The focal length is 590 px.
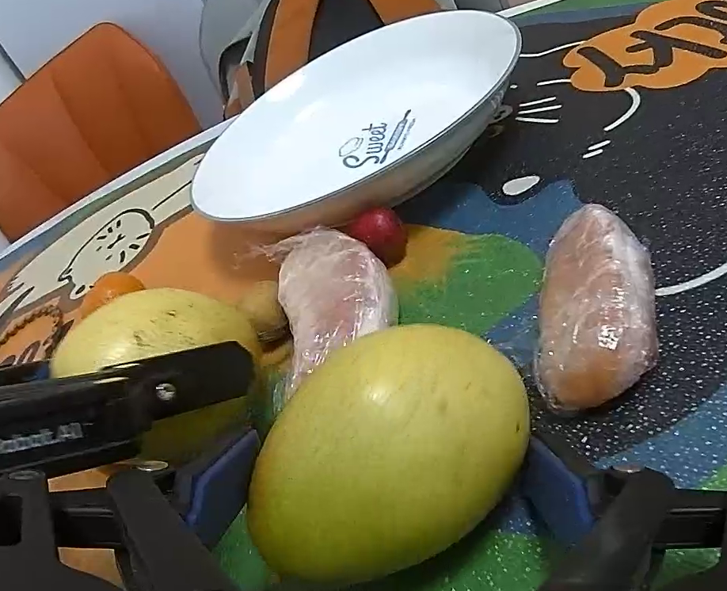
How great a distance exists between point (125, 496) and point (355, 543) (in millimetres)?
49

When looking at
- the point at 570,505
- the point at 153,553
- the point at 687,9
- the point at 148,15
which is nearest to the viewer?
the point at 153,553

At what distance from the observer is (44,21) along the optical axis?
40.48 inches

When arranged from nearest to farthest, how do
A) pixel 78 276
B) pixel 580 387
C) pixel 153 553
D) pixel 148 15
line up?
1. pixel 153 553
2. pixel 580 387
3. pixel 78 276
4. pixel 148 15

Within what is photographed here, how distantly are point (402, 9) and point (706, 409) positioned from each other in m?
0.622

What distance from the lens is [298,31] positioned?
71.0 cm

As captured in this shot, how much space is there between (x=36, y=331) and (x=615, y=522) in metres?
0.457

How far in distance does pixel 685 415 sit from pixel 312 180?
0.821ft

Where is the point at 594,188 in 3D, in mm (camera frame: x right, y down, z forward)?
(97, -45, 232)

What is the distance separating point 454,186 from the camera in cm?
28.0

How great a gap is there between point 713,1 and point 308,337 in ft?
1.074

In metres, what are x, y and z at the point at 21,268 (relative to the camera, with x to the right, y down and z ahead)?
(-0.378, -0.030, 0.574)

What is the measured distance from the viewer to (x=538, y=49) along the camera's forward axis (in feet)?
1.136

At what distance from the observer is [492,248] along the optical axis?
237mm

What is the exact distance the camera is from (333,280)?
22.9cm

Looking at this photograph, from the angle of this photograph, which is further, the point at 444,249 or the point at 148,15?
the point at 148,15

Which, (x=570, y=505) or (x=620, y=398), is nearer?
(x=570, y=505)

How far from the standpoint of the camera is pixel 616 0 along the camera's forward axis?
13.88 inches

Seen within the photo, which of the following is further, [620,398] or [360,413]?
[620,398]

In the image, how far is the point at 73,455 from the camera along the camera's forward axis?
0.123 metres

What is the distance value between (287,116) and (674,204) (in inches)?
10.45

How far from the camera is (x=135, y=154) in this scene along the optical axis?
3.585 feet

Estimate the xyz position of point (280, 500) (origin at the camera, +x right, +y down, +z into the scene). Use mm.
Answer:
(-17, 42, 116)
